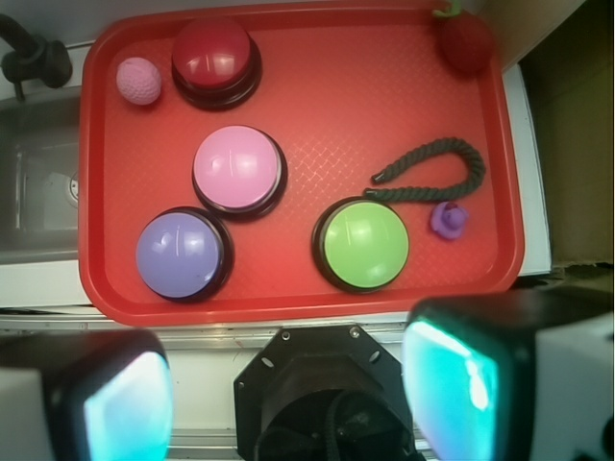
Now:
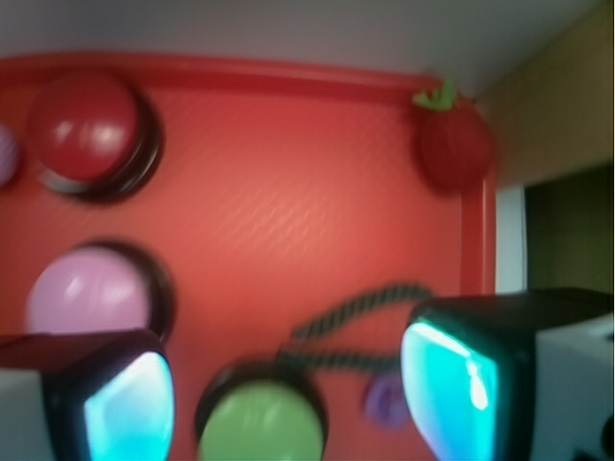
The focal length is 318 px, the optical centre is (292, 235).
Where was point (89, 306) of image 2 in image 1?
[246, 157]
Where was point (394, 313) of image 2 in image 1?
[443, 159]
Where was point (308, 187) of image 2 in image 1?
[369, 83]
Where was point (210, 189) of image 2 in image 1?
[303, 91]
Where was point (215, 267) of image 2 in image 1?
[314, 140]
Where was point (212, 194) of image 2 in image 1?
[305, 94]
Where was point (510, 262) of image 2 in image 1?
[519, 120]
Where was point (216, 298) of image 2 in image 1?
[318, 160]
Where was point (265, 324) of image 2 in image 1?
[353, 174]
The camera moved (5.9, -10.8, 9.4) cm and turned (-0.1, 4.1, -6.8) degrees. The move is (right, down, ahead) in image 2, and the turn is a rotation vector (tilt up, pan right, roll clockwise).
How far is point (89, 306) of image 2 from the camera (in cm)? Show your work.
Match in image 1: (246, 157)
Lens distortion: too large to triangulate
Depth: about 16.2 cm
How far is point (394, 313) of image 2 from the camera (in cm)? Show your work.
Match in image 1: (443, 159)
Lens distortion: small
With the camera's turn undone = (443, 159) rotated by (0.1, -4.1, 6.8) degrees = (424, 177)
Disparity in y = 177 - 313 = -136 px
Pixels from centre = 177 - 235 = -58 px
Depth = (focal length * move down - pixels from centre * move ahead) / disparity = (318 * (-10.8) - (-58) * 9.4) / (-136) = (-3434.4 - (-545.2)) / (-136) = -2889.2 / (-136) = 21.2 cm
